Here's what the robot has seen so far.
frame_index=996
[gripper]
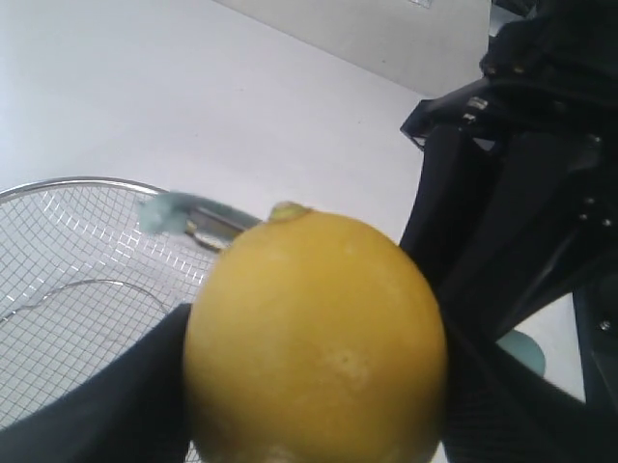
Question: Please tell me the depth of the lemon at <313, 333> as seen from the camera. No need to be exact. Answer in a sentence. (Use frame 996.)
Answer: Its depth is about 8 cm.

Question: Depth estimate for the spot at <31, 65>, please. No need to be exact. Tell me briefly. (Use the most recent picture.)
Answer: Depth: 50 cm.

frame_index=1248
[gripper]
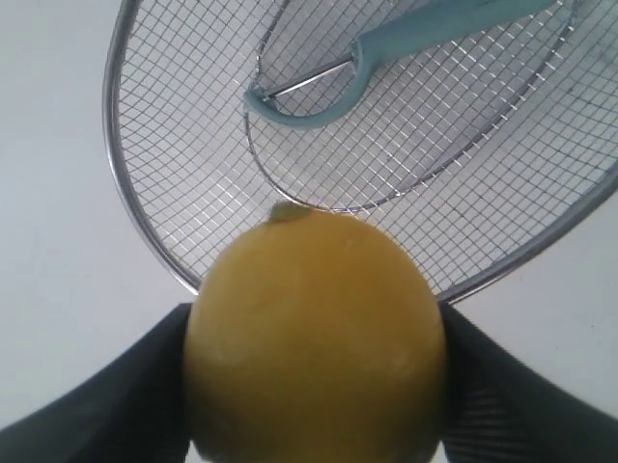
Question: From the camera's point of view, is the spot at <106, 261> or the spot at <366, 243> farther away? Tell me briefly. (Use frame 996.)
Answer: Farther: the spot at <106, 261>

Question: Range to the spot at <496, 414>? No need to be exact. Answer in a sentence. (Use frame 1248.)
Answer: I'd say 8 cm.

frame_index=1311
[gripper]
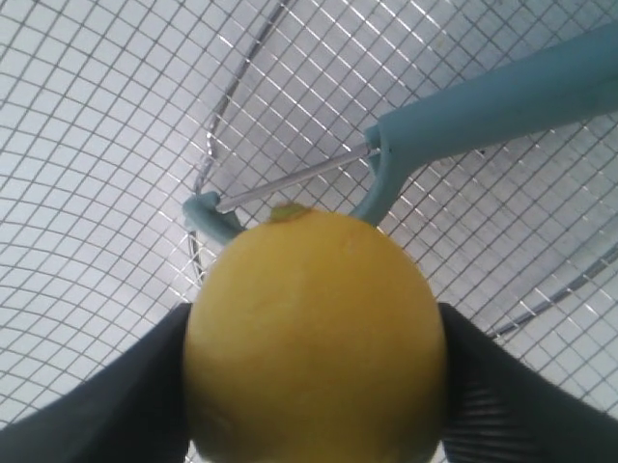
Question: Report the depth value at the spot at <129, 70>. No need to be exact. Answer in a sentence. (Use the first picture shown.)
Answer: Its depth is about 54 cm.

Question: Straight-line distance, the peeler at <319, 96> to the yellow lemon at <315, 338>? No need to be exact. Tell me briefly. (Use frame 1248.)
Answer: Roughly 19 cm.

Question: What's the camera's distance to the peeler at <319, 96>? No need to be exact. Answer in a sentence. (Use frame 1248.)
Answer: I'd say 26 cm.

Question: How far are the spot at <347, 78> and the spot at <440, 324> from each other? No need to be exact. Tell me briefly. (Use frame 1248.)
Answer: Around 18 cm.

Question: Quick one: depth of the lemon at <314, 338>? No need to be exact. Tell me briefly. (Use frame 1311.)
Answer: Somewhere near 8 cm.

